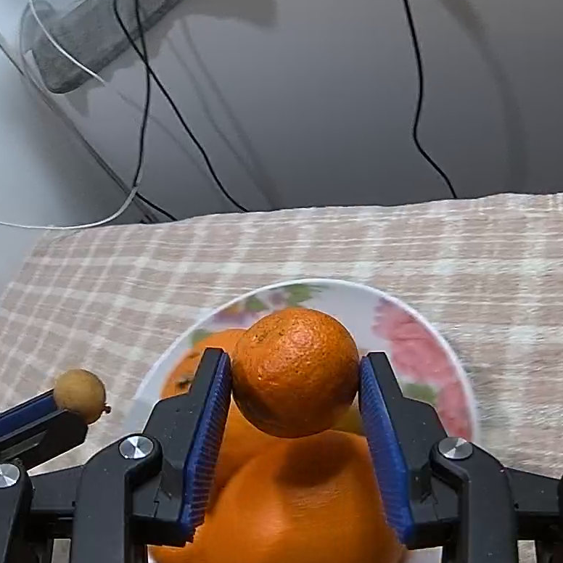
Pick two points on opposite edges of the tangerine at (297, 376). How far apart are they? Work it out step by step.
True size: about 3.5 cm
Endpoints: (289, 307), (304, 436)
Size in pixels = sqrt((304 - 289)^2 + (436 - 307)^2) = 130 px
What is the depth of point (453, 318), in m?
0.207
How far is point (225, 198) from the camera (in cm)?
58.5
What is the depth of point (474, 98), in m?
0.343
